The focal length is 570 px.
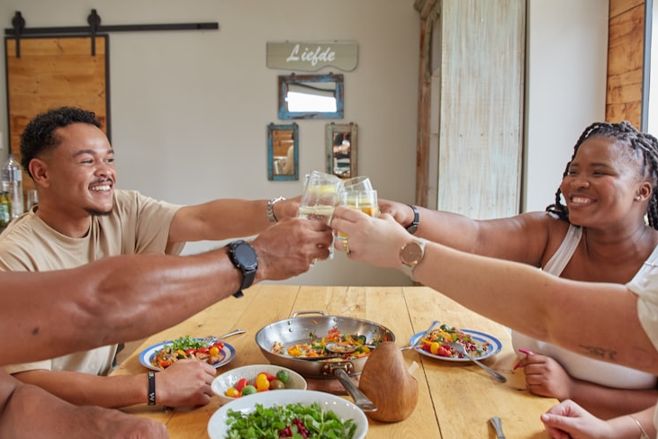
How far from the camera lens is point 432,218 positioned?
2129 mm

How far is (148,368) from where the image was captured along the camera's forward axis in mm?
1586

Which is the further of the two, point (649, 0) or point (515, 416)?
point (649, 0)

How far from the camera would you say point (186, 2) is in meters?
4.58

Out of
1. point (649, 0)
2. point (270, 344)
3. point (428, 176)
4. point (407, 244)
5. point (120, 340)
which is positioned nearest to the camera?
point (120, 340)

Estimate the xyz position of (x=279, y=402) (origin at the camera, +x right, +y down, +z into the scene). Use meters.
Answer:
(-0.10, 0.38, 1.19)

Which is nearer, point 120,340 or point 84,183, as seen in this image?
point 120,340

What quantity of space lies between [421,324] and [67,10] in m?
4.22

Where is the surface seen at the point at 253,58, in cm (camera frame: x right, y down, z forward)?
(-61, -129, 458)

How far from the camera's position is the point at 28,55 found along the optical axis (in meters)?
4.76

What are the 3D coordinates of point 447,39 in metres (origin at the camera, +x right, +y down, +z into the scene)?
(0.69, -1.06, 3.33)

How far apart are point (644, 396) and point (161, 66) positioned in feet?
13.7

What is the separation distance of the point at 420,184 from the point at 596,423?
10.6ft

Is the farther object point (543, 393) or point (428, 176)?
point (428, 176)

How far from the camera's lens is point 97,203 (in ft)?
6.08

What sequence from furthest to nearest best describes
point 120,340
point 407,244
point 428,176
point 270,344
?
point 428,176 > point 270,344 > point 407,244 > point 120,340

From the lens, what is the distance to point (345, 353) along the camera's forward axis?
1.53 meters

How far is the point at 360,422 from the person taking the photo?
1079mm

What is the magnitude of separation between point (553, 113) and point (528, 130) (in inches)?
6.4

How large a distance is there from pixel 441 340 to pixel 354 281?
9.74 feet

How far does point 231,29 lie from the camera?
4572 mm

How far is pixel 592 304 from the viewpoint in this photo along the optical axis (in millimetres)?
980

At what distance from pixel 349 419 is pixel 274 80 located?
3816mm
